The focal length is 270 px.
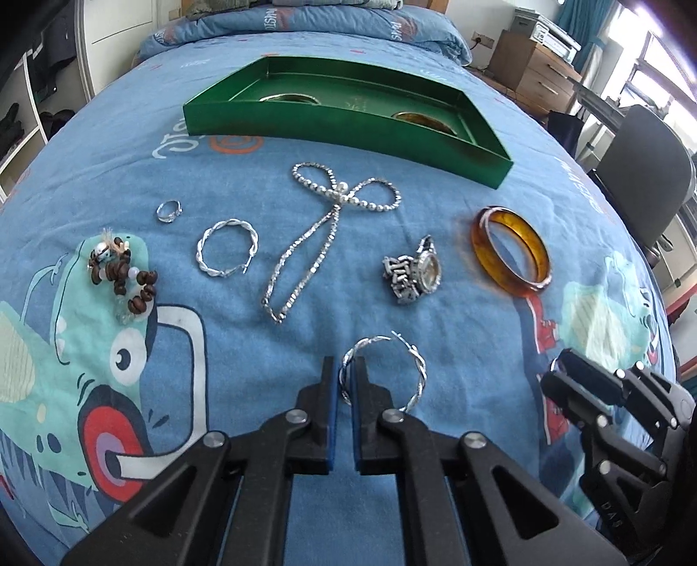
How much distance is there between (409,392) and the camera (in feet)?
0.397

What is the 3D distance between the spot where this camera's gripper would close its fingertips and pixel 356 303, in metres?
0.031

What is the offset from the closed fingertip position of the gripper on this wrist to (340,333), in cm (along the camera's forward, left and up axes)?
(0.1, 0.2, 1.5)

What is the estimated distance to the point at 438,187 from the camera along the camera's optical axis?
0.623 ft

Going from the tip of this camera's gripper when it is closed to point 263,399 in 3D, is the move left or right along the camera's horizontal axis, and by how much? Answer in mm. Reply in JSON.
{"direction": "left", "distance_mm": 38}

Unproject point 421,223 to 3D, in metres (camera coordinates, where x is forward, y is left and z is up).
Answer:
(0.169, -0.051, 0.047)

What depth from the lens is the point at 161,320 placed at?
12.1 centimetres

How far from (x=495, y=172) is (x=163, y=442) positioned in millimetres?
306

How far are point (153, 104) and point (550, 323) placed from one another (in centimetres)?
52.7

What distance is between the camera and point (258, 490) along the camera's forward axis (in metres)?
0.047

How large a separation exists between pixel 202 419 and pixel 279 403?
0.040 metres

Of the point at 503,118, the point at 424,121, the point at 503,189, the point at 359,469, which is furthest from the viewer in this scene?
the point at 503,118

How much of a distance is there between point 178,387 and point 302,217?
12.1 centimetres

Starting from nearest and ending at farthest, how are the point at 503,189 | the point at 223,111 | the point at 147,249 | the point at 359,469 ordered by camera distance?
the point at 359,469 → the point at 147,249 → the point at 223,111 → the point at 503,189

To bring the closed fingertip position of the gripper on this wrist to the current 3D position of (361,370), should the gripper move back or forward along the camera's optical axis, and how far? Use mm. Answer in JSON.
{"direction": "back", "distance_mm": 24}

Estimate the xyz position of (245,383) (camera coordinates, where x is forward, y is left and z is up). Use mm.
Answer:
(116, 47, -43)

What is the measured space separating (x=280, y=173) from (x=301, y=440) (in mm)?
170

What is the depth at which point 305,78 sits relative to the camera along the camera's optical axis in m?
0.290

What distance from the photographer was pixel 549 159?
1.040 ft

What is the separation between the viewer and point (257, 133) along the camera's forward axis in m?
0.193

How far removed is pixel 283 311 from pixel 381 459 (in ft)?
0.284

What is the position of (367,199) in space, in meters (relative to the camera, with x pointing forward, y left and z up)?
(0.172, -0.015, 0.063)

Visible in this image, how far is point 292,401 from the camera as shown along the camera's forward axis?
11.6 cm

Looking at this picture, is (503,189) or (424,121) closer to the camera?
(503,189)

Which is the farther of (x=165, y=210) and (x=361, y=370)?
(x=165, y=210)

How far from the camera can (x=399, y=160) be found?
20.0 cm

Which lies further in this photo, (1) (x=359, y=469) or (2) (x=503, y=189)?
(2) (x=503, y=189)
